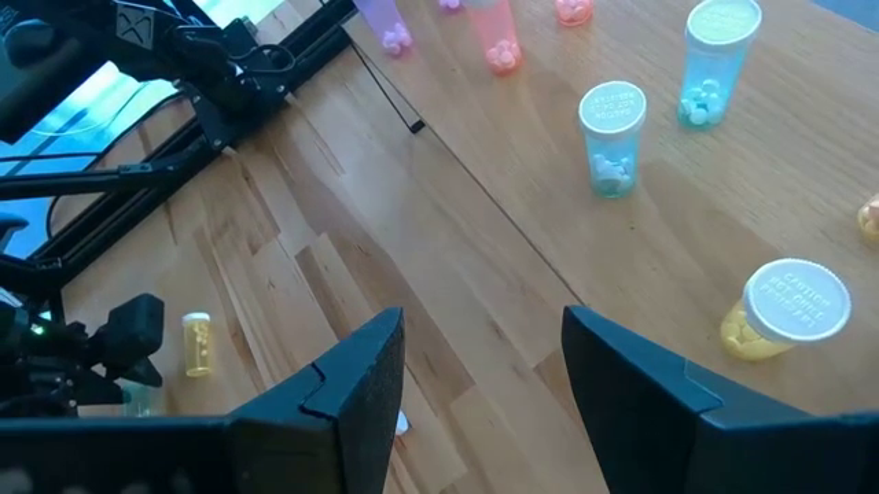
Aligning the TCP with the yellowish bottle at pixel (791, 313) requires a shift to the right.
From where the picture was taken, the yellowish bottle at pixel (791, 313) is about 5.3 inches away.
